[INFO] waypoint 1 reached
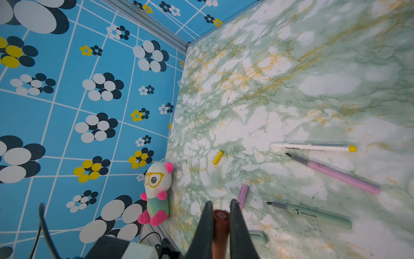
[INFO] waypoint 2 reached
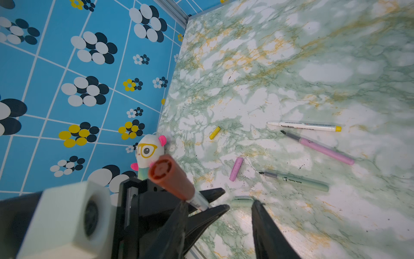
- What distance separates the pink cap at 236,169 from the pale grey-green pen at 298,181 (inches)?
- about 5.0 in
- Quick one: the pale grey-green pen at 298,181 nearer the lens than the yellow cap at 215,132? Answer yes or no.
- yes
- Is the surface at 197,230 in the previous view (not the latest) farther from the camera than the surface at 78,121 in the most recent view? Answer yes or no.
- no
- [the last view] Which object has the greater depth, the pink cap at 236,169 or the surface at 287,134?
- the pink cap at 236,169
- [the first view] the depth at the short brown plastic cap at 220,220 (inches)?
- about 3.0 in
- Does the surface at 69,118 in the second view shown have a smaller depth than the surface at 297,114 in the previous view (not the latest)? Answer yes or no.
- no
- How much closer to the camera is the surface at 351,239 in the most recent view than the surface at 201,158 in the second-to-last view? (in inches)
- 8.9 in
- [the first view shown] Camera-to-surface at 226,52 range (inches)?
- about 18.1 in
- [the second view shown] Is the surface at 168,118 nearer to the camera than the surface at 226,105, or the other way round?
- the surface at 226,105
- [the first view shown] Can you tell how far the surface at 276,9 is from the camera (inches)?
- about 13.9 in
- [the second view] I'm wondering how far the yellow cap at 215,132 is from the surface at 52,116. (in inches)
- about 19.3 in
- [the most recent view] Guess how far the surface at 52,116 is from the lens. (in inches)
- about 17.0 in
